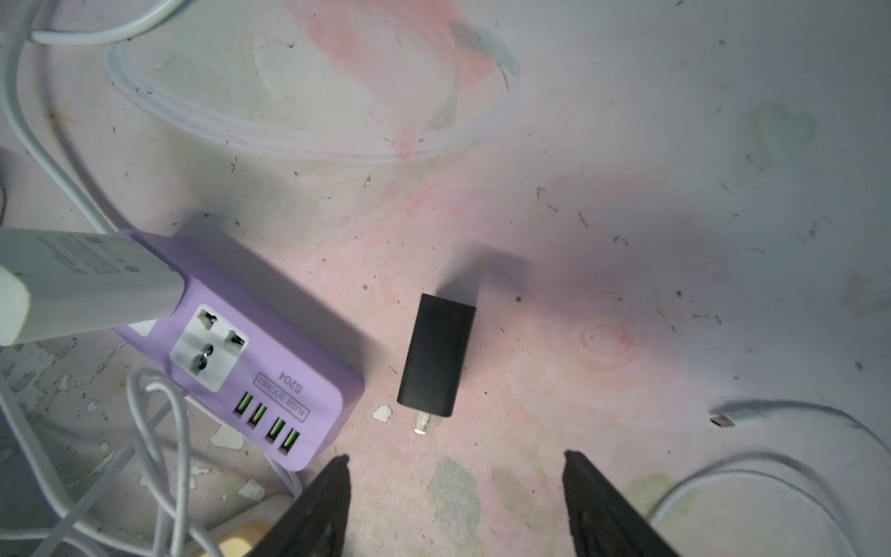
the black charger plug @ (436,357) camera distance = 151 millimeters
the white charger @ (81,285) along-axis offset from the jaw tips = 50 millimeters
the white charger @ (81,285) lateral side relative to the gripper = Left
the black charger plug @ (436,357) offset left or right of the fingertips = Left by 8 millimeters
gripper line to the white charger @ (81,285), vertical (wrist cam) = Up by 33 millimeters
